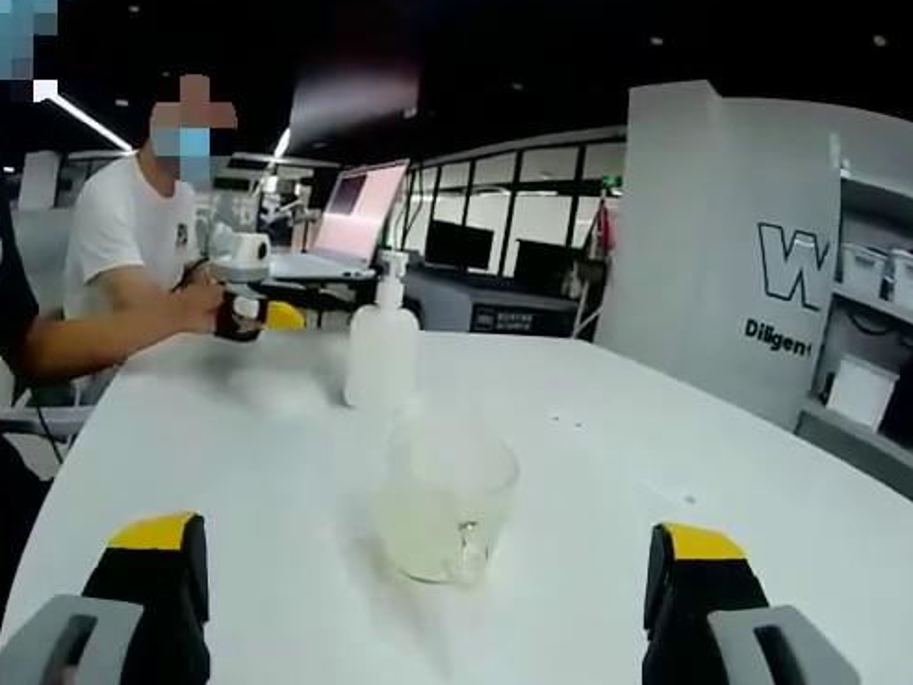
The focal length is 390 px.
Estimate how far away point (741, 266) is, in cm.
176.2
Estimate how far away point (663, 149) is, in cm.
208.8
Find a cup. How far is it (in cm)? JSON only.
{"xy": [438, 529], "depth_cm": 20.0}
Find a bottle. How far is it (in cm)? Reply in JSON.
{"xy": [385, 331], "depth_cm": 44.9}
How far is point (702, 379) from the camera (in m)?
2.04
